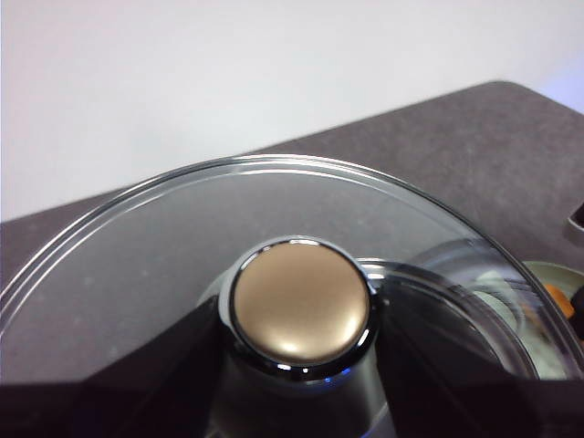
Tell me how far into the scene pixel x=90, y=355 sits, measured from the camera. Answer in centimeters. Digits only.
16.5

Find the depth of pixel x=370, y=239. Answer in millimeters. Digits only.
190

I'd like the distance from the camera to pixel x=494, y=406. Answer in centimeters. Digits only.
6.3

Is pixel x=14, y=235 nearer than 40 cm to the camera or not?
no

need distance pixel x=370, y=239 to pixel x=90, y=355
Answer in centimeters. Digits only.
12.6

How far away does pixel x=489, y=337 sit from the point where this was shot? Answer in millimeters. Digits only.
162

